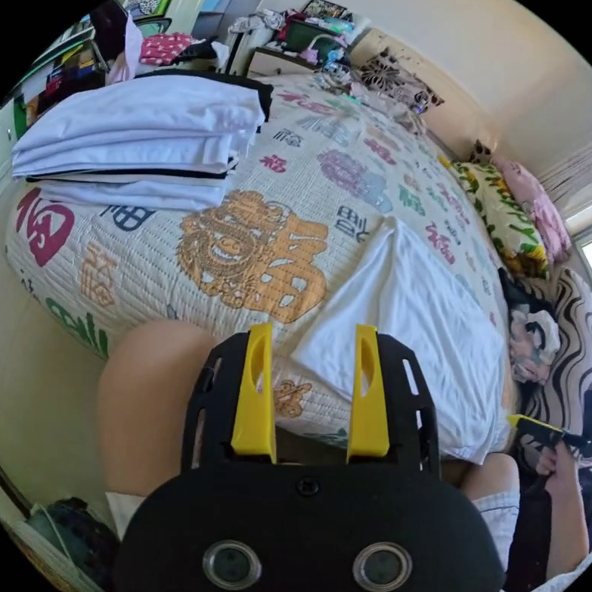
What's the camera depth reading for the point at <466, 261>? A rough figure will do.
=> Depth: 486 millimeters.
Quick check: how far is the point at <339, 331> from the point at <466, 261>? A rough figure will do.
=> approx 527 millimeters
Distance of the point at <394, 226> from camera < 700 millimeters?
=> Yes.
